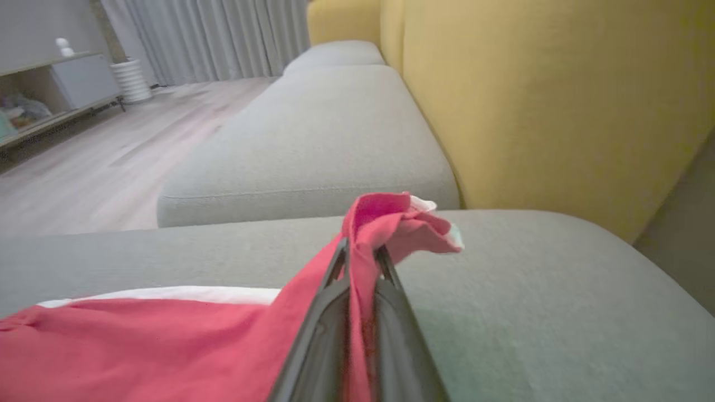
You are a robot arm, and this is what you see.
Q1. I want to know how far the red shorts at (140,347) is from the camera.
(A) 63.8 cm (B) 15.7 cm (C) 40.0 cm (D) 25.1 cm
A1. (B)

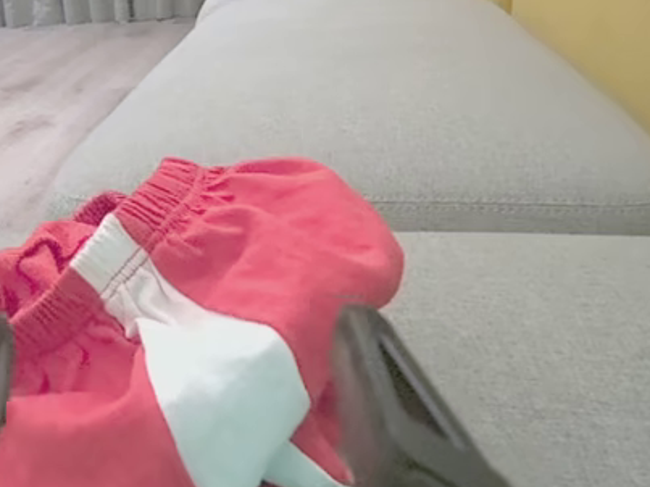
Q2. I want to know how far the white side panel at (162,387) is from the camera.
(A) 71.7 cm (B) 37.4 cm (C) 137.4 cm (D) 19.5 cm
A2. (D)

